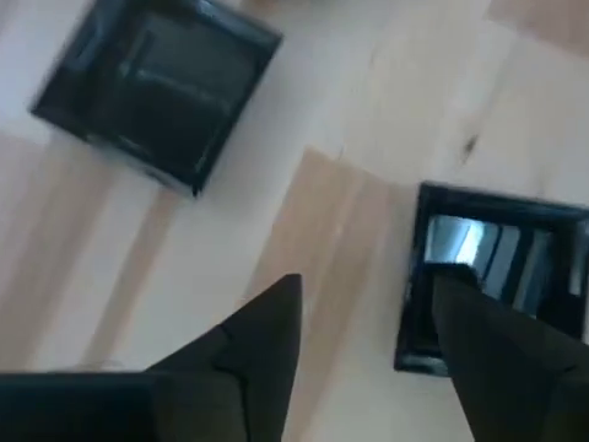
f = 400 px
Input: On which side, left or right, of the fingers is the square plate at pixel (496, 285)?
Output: right
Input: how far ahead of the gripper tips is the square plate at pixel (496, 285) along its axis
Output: ~2.8 centimeters
